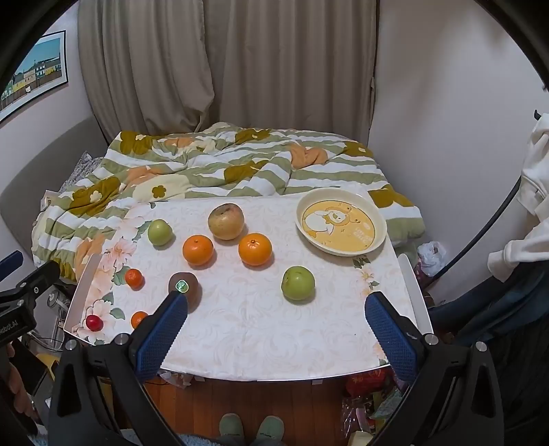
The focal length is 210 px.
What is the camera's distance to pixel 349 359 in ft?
0.84

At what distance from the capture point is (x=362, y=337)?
0.28 meters

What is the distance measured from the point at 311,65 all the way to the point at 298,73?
0.11 metres

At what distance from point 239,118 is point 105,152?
114.2cm

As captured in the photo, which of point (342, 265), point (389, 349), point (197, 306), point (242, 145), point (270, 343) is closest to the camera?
point (389, 349)

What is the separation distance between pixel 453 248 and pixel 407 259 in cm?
56.2

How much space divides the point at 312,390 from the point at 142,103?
78.62 inches

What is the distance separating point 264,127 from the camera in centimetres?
143.5

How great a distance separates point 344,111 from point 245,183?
1107 millimetres

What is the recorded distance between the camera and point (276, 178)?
817 millimetres

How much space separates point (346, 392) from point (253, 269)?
831mm

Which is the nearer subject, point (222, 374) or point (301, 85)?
point (222, 374)

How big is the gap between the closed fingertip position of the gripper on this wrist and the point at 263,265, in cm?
25.0

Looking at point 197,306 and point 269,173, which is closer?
point 197,306

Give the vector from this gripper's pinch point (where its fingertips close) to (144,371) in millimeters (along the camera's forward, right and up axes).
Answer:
(-73, -51, -16)

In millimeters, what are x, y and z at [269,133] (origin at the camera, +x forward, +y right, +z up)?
(1212, -36, 634)

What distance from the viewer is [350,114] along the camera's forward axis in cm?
131.1

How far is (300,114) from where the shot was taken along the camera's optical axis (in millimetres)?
1346

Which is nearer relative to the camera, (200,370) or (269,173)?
(200,370)

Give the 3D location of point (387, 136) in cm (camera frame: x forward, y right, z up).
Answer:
(105.7, 69.2, 60.0)

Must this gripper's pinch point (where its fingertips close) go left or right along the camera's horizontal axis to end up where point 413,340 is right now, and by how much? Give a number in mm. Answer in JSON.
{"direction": "right", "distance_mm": 54}

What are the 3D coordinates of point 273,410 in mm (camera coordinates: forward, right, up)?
(697, -7, -783)

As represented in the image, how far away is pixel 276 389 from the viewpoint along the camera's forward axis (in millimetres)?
774

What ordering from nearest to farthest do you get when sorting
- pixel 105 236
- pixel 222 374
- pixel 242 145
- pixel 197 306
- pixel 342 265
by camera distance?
pixel 222 374, pixel 197 306, pixel 342 265, pixel 105 236, pixel 242 145

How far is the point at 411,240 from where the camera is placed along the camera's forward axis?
0.62 meters

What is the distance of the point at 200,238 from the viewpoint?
36.3cm

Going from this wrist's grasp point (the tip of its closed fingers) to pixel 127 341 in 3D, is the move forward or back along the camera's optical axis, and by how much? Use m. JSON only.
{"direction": "back", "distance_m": 0.069}
